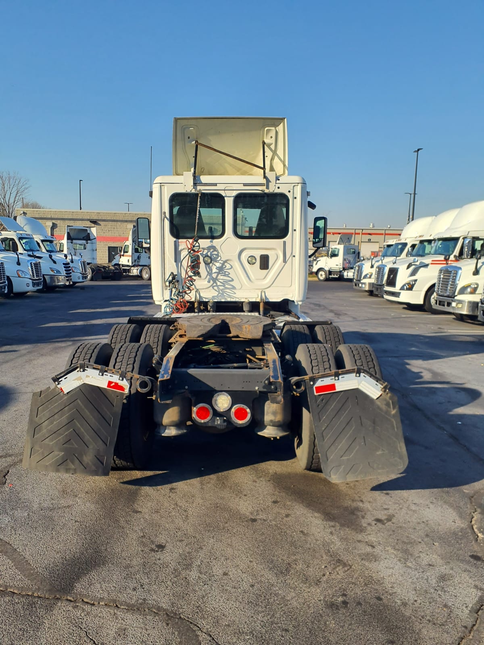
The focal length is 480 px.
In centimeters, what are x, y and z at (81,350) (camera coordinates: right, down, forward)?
(-148, 26, 441)

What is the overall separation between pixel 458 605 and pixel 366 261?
2156 centimetres

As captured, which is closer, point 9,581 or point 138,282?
point 9,581

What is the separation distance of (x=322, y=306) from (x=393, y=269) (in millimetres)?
2865

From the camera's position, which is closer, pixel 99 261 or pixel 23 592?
pixel 23 592

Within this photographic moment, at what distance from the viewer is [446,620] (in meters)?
2.55

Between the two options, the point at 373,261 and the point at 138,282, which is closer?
the point at 373,261

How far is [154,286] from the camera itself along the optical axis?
6633mm

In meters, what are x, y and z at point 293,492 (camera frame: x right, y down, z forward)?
(0.42, 1.38, 3.90)

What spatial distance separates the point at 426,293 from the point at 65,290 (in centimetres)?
1577

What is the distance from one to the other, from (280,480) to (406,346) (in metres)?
6.81

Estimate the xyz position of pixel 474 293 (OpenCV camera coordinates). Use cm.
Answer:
(631, -78, 1303)

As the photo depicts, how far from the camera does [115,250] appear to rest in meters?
45.9

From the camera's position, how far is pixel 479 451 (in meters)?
4.85

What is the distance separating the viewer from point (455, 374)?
786 cm

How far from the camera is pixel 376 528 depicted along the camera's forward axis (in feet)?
11.2

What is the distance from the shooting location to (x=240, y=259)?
659 centimetres

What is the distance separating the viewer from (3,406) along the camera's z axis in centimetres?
598

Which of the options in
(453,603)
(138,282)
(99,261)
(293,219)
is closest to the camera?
(453,603)

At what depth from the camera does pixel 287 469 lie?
433cm

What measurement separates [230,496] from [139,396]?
1.09 m

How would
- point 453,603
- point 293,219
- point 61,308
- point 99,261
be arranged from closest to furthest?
point 453,603 < point 293,219 < point 61,308 < point 99,261

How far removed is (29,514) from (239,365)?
2.07 m
